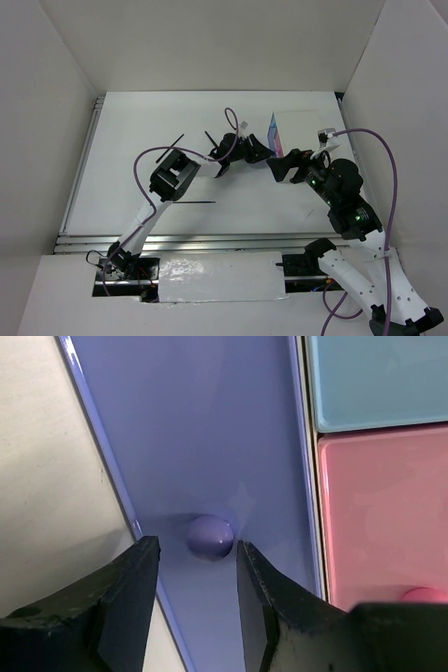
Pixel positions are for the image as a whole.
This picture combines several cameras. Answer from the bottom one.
The along-axis distance from the fingertips to the blue drawer at 397,362 works out to 1.3 cm.
The left/right gap between the gripper fingers and the blue drawer at 397,362 measures 5.8 cm to the right.
From the end effector fingertips to the purple knob at 210,536 it is 2.0 cm.
The lateral correction needed for the pink drawer at 416,512 is to the right.
The straight-line distance between the gripper tips and the purple drawer at 191,400 is 6.1 cm.
